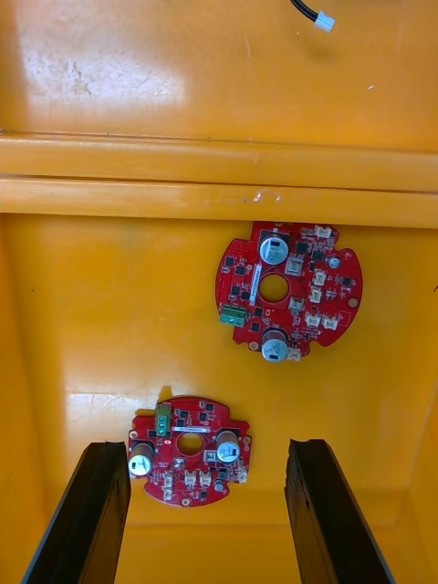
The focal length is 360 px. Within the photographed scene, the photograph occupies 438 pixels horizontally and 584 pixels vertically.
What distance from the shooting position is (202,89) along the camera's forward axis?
0.20m

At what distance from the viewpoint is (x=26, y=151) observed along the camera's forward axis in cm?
14.7

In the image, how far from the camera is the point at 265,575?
0.28m

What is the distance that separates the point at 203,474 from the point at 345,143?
24.8 cm

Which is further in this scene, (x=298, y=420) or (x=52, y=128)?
(x=298, y=420)

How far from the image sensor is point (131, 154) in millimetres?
148

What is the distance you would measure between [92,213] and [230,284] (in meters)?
0.10

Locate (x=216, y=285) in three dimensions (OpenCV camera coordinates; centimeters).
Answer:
(0.4, 0.1, 23.4)

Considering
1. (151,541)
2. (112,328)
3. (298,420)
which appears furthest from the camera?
(151,541)

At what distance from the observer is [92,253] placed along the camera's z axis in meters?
0.23

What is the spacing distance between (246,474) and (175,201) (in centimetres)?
21.7

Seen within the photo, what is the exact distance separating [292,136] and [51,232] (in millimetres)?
156

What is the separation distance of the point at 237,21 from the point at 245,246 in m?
0.12

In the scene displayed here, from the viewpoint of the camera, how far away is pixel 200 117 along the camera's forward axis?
0.20 metres

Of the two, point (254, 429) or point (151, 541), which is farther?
point (151, 541)

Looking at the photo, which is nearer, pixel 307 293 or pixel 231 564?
pixel 307 293

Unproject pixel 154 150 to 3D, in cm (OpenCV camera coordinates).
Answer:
(-2.3, -5.5, 14.8)

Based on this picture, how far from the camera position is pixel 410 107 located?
0.20 m

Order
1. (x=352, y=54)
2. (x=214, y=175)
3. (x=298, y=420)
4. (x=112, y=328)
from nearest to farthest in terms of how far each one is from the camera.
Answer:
(x=214, y=175), (x=352, y=54), (x=112, y=328), (x=298, y=420)

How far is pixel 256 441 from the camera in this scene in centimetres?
27.5

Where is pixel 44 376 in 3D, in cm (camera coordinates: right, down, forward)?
(-11.9, 6.7, 25.5)

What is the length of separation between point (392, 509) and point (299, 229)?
0.865 ft

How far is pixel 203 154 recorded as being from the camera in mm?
149
